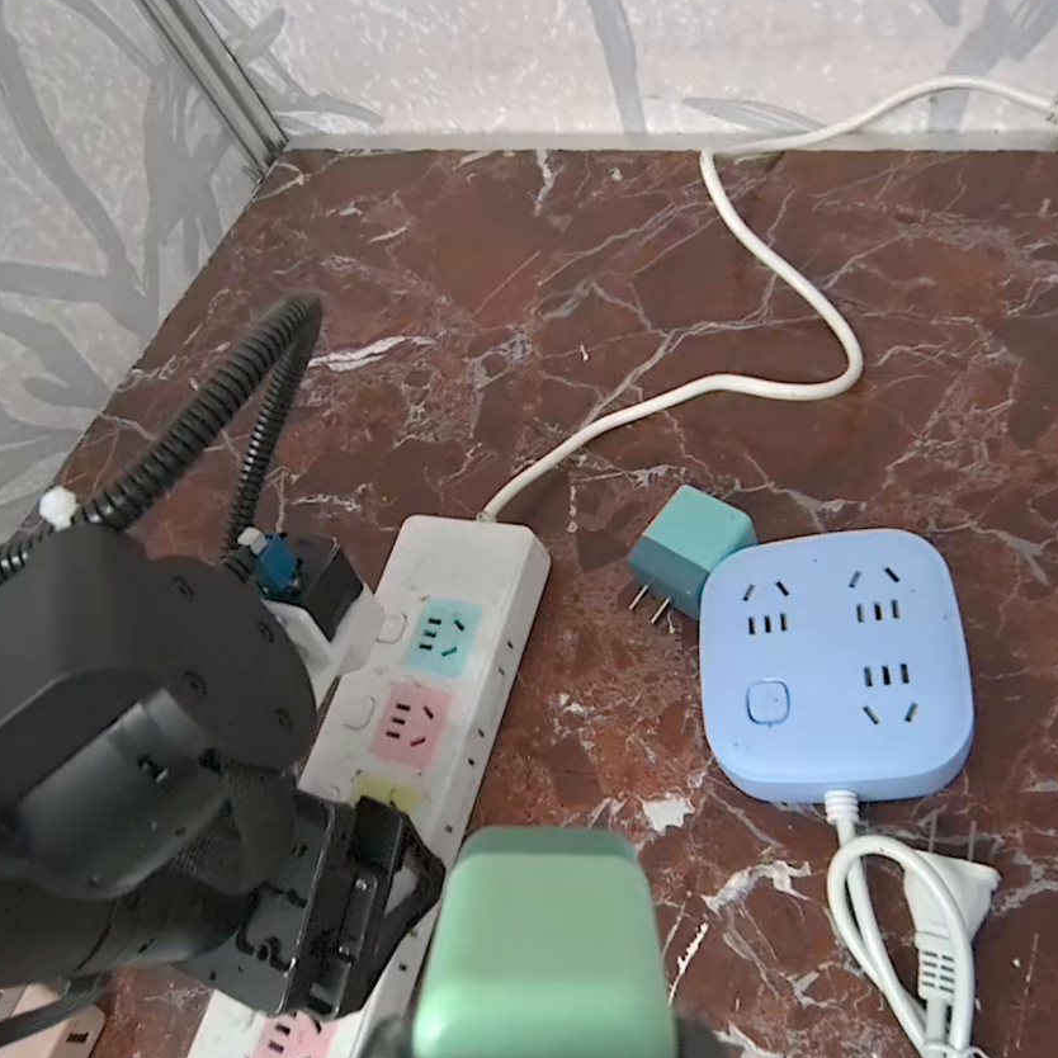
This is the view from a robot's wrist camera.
**Question:** If the right half of the photo were blacked out, could you still see the teal plug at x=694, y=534?
**Answer:** no

**Question:** Cutting away the image from the bottom up, is the white power strip gone before the teal plug?
**Answer:** yes

**Question:** Suppose a coordinate system puts the teal plug at a lower x than the white power strip. Toward which image side, right or left, does x increase?
**Answer:** left

**Question:** To guide a person at the camera from the white power strip to the blue square plastic socket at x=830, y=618, do I say go left or right?
**Answer:** right

**Question:** Suppose another picture is butted against this photo's right edge. Is the blue square plastic socket nearer that shared border than the opposite edge?
**Answer:** yes

